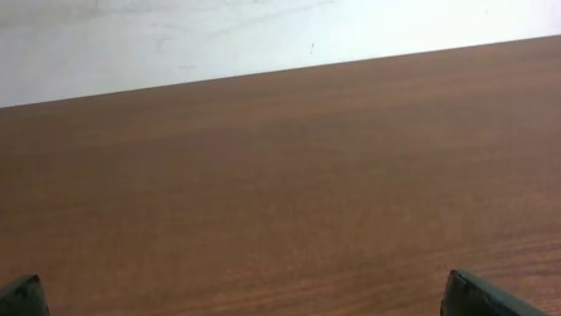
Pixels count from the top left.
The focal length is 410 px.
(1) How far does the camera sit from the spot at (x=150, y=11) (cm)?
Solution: 55.0 cm.
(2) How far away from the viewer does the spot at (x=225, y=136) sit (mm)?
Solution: 479 mm.
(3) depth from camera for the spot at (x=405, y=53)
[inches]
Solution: 25.6 in.
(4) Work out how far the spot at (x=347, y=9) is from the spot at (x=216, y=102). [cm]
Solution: 23.5 cm.
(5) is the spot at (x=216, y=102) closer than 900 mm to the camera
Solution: Yes.
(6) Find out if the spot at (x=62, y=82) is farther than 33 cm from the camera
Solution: Yes.
